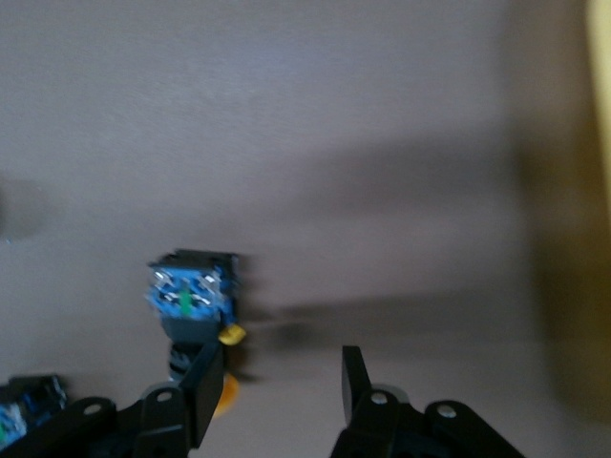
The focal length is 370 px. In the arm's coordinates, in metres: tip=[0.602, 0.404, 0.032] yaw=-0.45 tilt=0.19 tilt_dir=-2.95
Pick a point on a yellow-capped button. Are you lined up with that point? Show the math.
Yellow-capped button: at (232, 335)
Spot straight below the gripper: (296, 328)
Error right in the image ≈ -0.026 m
Error up in the image ≈ 0.008 m
Image right, in the arm's axes = (cos(yaw), sin(yaw)) = (cos(-0.45), sin(-0.45)) = (0.900, -0.435)
Image up, in the arm's axes = (-sin(yaw), cos(yaw)) = (0.435, 0.900)
Move = error right × image right + error up × image up = -0.026 × (0.900, -0.435) + 0.008 × (0.435, 0.900) = (-0.020, 0.019) m
New position = tip + move = (0.602, 0.404) + (-0.020, 0.019) = (0.582, 0.423) m
Length of the move = √((-0.020)² + 0.019²) = 0.028 m
Lined up (within 0.02 m)? 0.028 ≥ 0.02, so no
